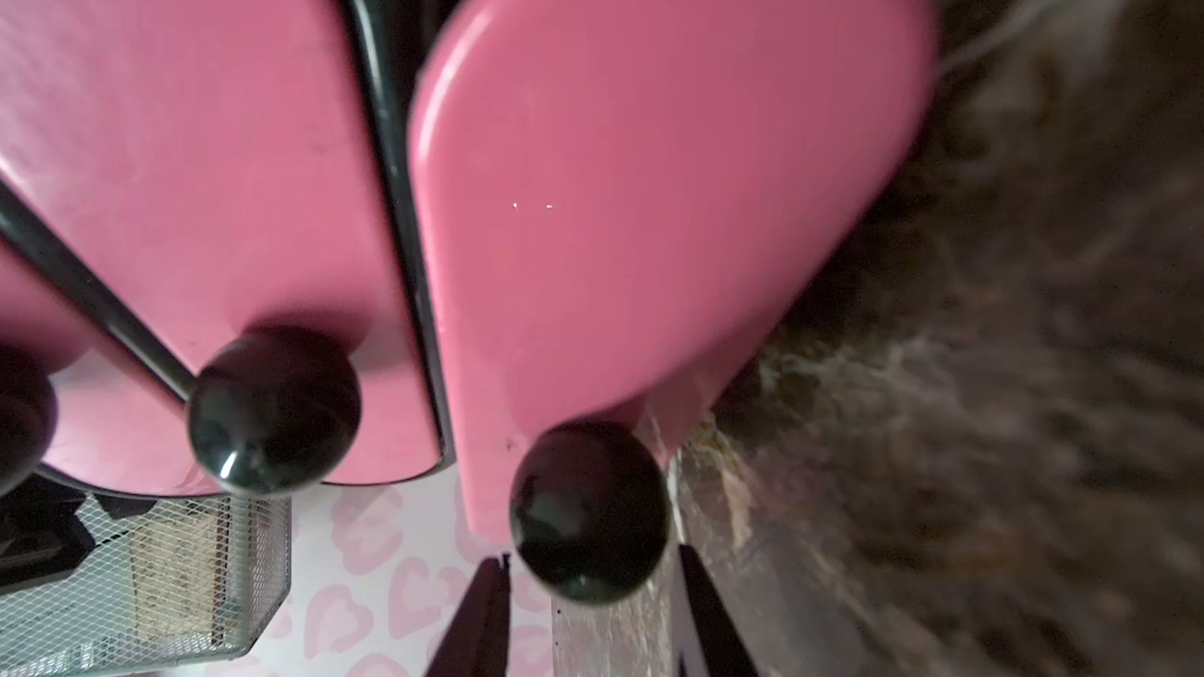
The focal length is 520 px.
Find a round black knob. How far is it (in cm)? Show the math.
Pixel: (589, 503)
Opposite edges: (510, 519), (667, 507)
Span in pixels = √((667 − 510)² + (519 − 507)²) = 157 px
Physical span ≈ 2.8 cm
Depth = focal length × physical span / span in pixels = 520 × 2.8 / 157 = 9.3 cm
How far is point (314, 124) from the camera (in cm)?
6.5
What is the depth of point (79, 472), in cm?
14.6
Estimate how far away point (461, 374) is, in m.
0.080
